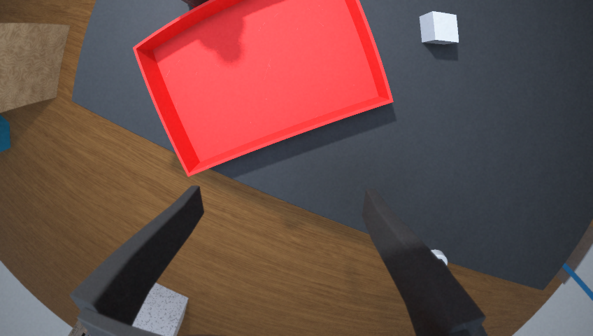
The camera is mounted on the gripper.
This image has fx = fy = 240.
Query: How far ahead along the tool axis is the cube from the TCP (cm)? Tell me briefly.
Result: Still 18.5 centimetres.
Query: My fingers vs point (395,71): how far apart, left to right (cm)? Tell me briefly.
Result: Just about 15.3 centimetres to the right.
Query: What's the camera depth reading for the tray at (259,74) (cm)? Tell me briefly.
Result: I'd estimate 32.5 centimetres.
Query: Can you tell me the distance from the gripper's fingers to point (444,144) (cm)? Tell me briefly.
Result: approx 34.3 centimetres
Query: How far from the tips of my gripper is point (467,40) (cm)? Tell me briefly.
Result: It measures 39.9 centimetres.
